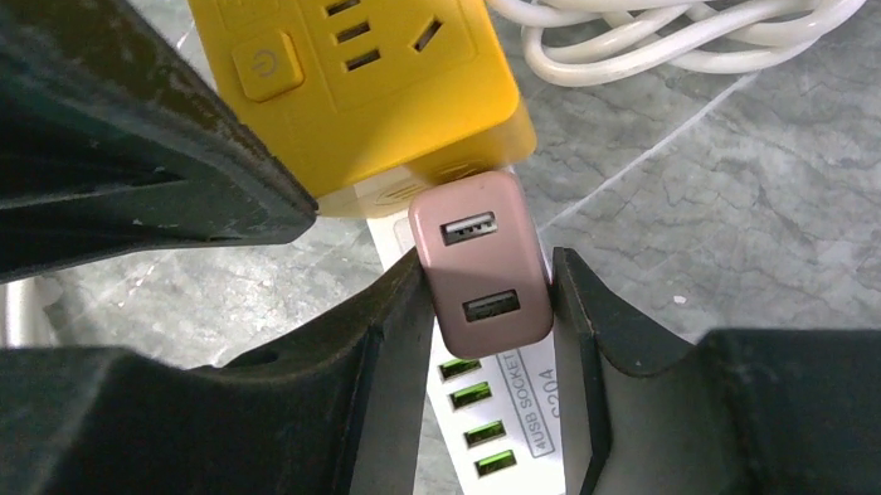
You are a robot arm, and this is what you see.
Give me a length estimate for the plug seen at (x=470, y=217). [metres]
0.039
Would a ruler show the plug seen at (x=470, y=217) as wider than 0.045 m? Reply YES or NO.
NO
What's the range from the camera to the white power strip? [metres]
0.171
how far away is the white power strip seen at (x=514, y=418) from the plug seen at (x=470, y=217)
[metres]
0.083
